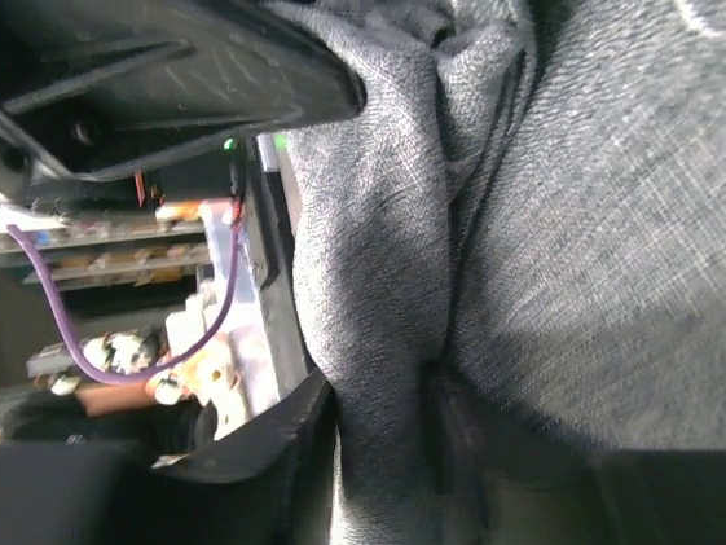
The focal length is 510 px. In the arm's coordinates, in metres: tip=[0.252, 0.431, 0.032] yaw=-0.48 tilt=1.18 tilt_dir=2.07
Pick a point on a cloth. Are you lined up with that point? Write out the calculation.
Cloth: pixel (557, 210)
Spot straight below the gripper: (433, 361)
Gap right in the image ≈ 0.049 m
Gap up in the image ≈ 0.053 m
Image right, in the arm's axes = (cos(yaw), sin(yaw)) = (cos(-0.48), sin(-0.48)) = (0.887, -0.462)
Image up, in the arm's axes = (-sin(yaw), cos(yaw)) = (0.462, 0.887)
Move = gap right × image right + gap up × image up = 0.049 × (0.887, -0.462) + 0.053 × (0.462, 0.887) = (0.068, 0.024) m
Goal = tip + move = (0.252, 0.431) + (0.068, 0.024) = (0.320, 0.455) m
Length of the move = √(0.068² + 0.024²) = 0.072 m
Lined up (within 0.02 m)? 0.072 ≥ 0.02, so no
